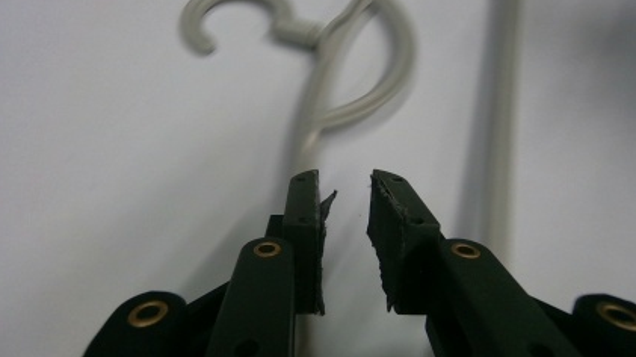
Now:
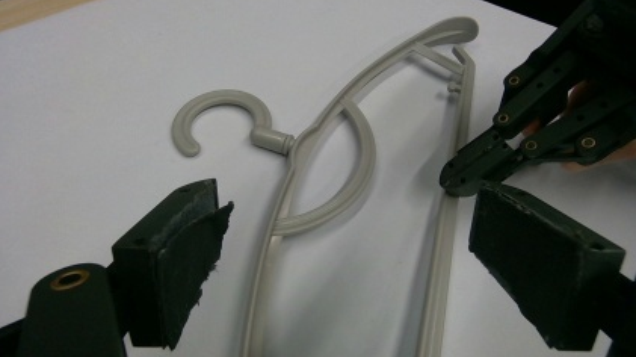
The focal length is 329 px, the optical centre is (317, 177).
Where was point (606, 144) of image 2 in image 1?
moved
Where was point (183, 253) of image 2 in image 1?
on the gripper
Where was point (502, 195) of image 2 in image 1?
on the gripper
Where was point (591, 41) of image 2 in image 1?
out of view
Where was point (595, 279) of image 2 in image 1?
on the gripper
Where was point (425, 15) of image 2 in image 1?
out of view
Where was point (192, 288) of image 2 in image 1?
on the gripper
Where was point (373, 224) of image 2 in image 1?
hidden
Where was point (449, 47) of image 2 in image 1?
out of view
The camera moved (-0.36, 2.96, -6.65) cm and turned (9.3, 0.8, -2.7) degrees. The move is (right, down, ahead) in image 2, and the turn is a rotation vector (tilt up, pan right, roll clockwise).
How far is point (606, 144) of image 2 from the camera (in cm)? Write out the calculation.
In image 1: it moved, so can't triangulate
Depth by eye ~ 14.9 cm
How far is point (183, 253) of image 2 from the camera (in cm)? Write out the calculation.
In image 1: it moves with the camera, so can't triangulate
Depth by eye ~ 7.6 cm
